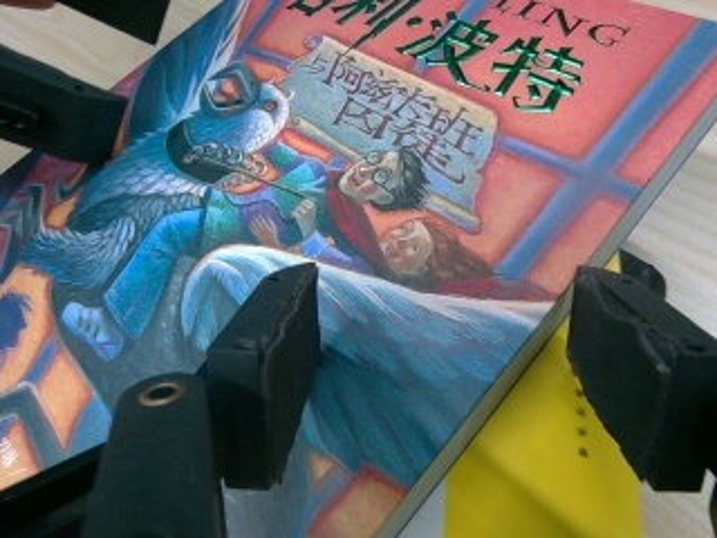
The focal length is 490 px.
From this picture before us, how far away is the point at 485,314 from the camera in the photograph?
87mm

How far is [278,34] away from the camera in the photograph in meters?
0.15

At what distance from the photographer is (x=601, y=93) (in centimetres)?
10.0

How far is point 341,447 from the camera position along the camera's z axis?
0.280 feet

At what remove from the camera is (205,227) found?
117 millimetres

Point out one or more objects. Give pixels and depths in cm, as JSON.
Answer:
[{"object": "cover", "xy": [467, 144], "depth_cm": 10.4}, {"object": "yellow book", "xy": [543, 471], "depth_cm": 9.9}]

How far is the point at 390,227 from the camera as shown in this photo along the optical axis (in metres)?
0.10

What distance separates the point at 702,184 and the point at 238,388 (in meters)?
0.18

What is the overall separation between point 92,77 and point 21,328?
0.23 m

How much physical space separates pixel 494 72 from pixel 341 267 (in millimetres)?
61

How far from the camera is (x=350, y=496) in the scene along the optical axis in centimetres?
8.2

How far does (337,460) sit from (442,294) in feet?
0.11

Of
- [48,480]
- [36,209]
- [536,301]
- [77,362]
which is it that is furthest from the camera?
[36,209]

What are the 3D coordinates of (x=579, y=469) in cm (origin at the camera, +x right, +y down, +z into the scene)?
(4.6, 4.2, 9.7)

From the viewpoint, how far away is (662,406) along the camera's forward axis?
62 mm

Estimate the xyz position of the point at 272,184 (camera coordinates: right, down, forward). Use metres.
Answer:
(-0.020, -0.020, 0.117)

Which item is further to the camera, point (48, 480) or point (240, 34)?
point (240, 34)
